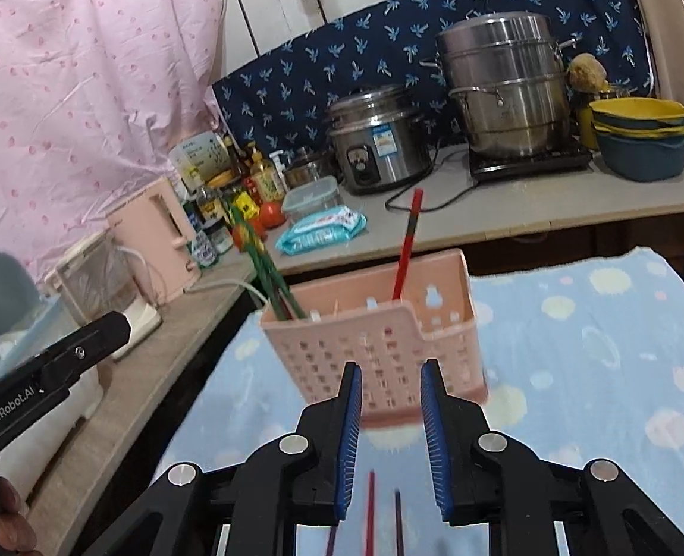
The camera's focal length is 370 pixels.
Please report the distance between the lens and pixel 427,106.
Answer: About 104.2 centimeters.
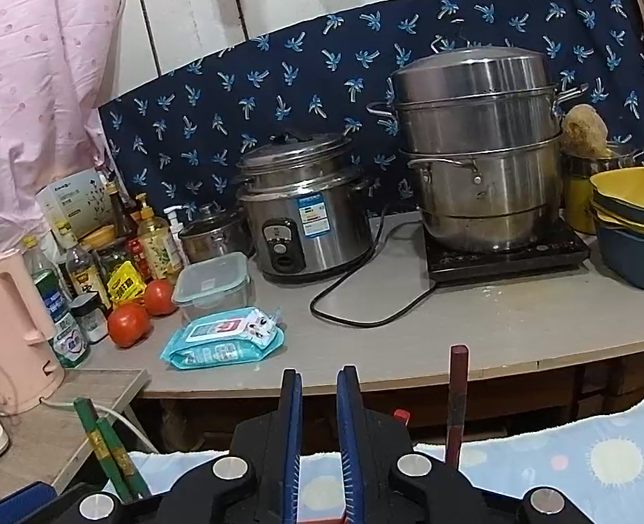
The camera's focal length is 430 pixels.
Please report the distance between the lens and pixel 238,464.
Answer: About 7.6 centimeters.
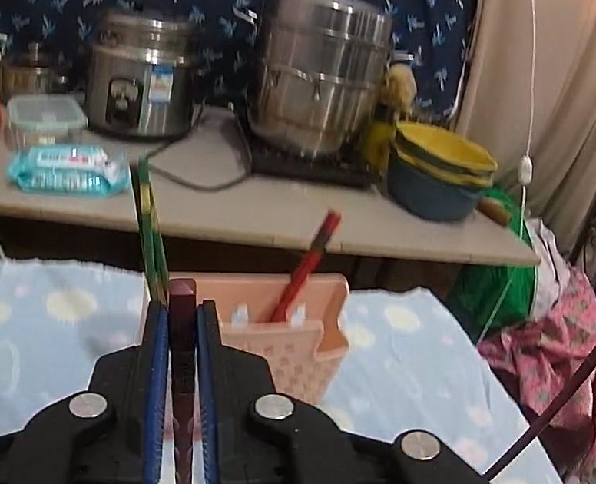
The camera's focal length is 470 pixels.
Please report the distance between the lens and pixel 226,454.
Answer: About 7.1 centimeters.
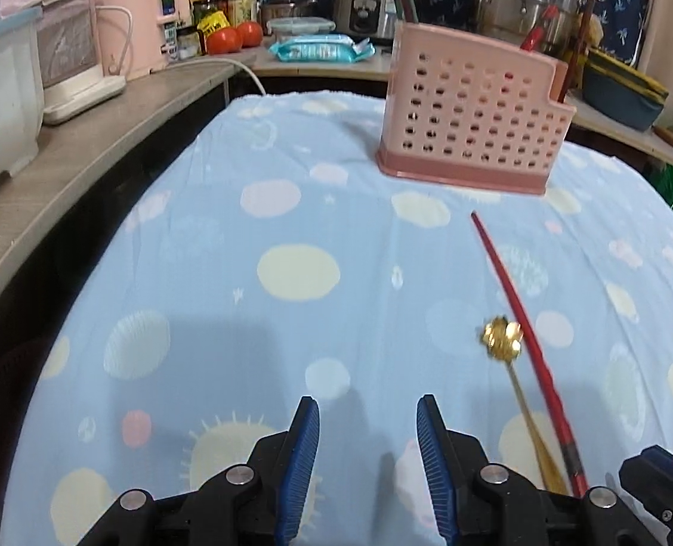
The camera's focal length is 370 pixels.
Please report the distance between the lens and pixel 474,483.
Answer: About 6.8 centimeters.
